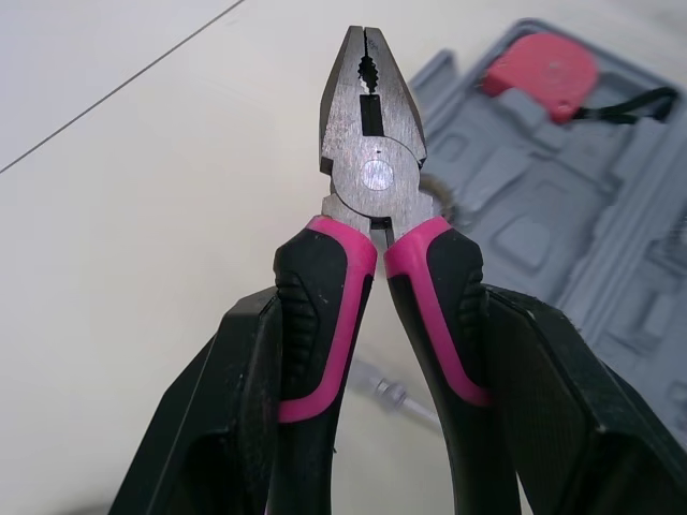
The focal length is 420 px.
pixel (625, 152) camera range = 9.6 in
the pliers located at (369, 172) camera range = 3.6 in
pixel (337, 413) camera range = 3.1 in
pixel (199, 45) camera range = 12.0 in
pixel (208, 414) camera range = 2.2 in
